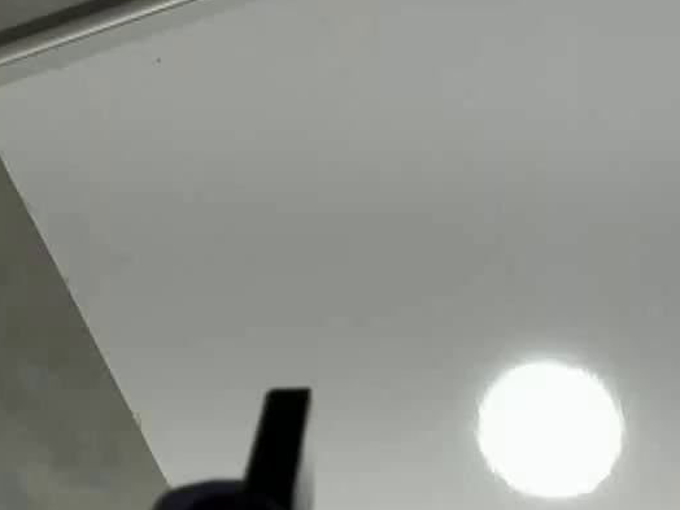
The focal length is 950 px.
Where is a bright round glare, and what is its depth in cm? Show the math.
Location: (548, 418)
Endpoints: (477, 418), (622, 441)
Apparent size = sqrt((622 - 477)^2 + (441 - 418)^2) = 147 px
Actual size: about 8.9 cm
Distance from the camera = focal length * actual size / apparent size = 950 * 8.9 / 147 = 57.5 cm
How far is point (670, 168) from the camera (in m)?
0.503
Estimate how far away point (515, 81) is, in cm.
49.2
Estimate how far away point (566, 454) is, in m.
0.588
